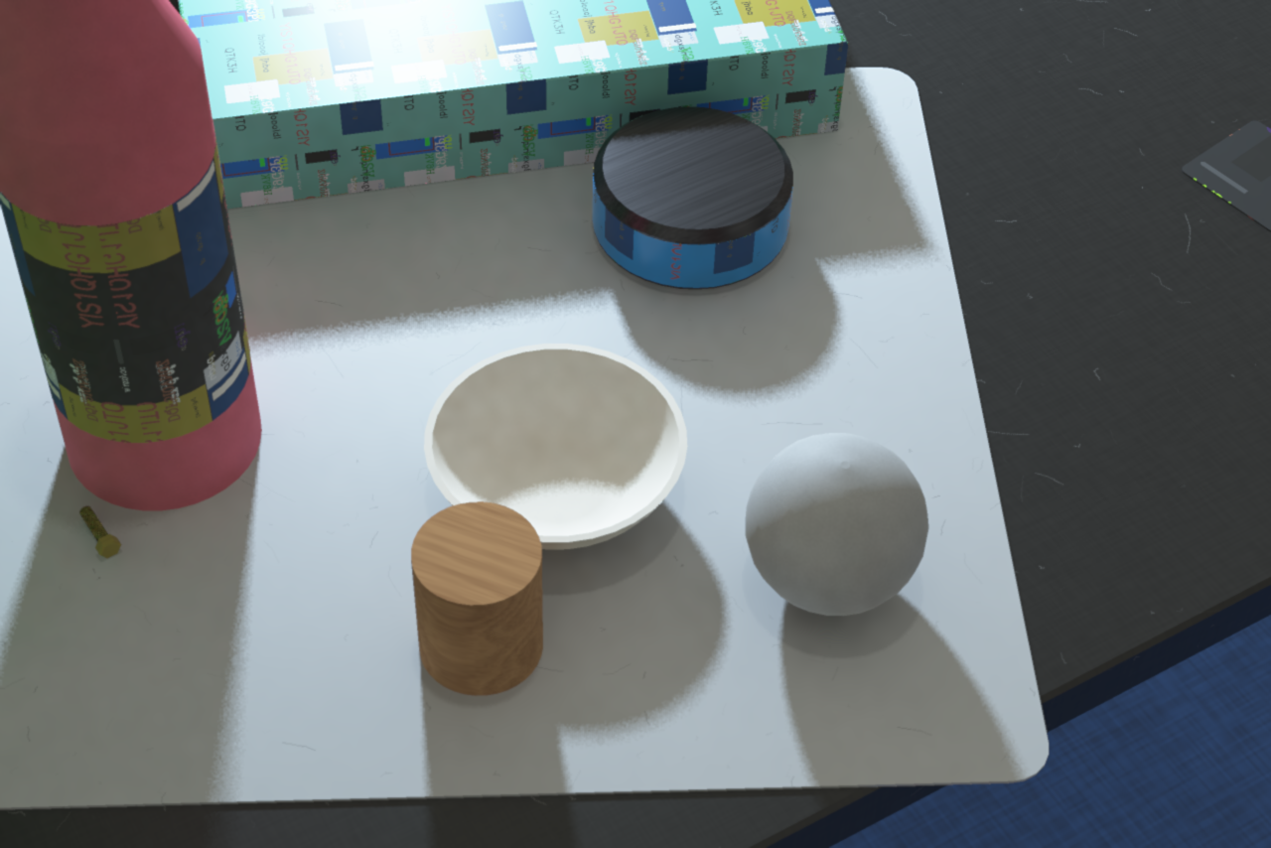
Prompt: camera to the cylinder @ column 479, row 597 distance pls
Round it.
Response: 29 in

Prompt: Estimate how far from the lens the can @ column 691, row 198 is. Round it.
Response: 36 in

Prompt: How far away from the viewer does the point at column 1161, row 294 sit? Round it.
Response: 36 in

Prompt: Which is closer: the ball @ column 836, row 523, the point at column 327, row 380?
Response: the ball @ column 836, row 523

